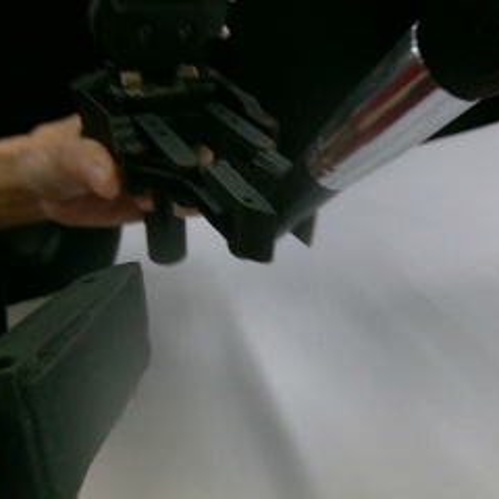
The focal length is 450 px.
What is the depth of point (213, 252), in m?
0.40
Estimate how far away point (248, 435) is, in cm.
22.9
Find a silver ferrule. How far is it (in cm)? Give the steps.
Pixel: (400, 109)
Edges: (355, 91), (402, 152)
Size in pixels = √((402 - 355)² + (152 - 91)²) = 77 px
Physical size ≈ 1.9 cm
Depth = focal length × physical size / size in pixels = 450 × 1.9 / 77 = 11.1 cm
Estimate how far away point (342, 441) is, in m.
0.22
